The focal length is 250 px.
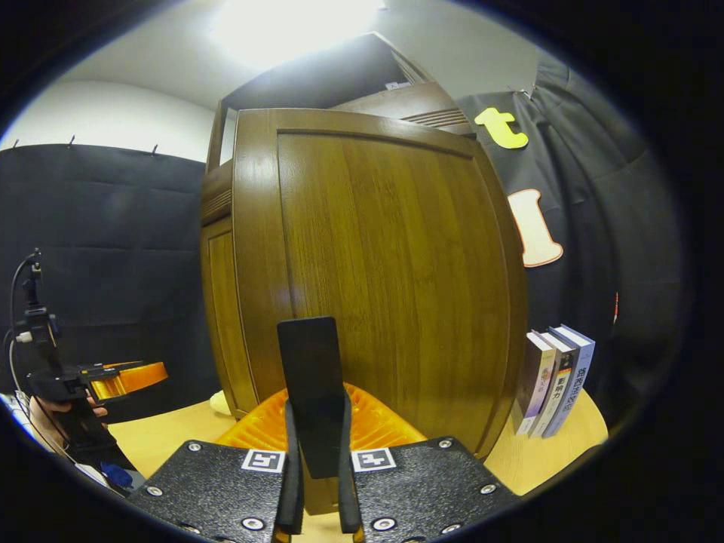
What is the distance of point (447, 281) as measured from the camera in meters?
0.105

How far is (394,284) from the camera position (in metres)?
0.096

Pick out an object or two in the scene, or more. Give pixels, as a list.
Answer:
- table [537,452]

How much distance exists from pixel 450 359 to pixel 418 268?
52mm

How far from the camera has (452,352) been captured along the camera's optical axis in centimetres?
10.4

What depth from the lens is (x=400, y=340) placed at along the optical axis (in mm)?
96

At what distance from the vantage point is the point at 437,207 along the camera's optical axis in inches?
4.18

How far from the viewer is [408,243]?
0.325ft

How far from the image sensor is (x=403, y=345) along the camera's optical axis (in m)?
0.096

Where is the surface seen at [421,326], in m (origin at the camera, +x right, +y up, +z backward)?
(0.026, -0.026, -0.099)

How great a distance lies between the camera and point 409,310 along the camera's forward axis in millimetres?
97

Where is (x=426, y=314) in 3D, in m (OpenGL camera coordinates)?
(0.028, -0.021, -0.100)
